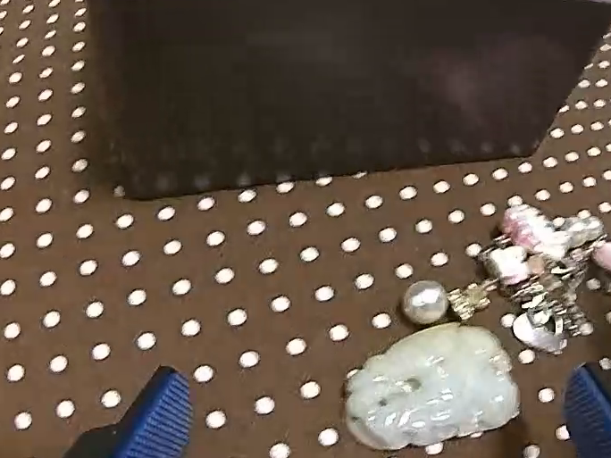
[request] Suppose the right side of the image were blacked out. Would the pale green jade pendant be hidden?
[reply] Yes
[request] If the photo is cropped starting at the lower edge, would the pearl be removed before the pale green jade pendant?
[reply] No
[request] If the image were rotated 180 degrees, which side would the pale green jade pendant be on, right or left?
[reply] Left
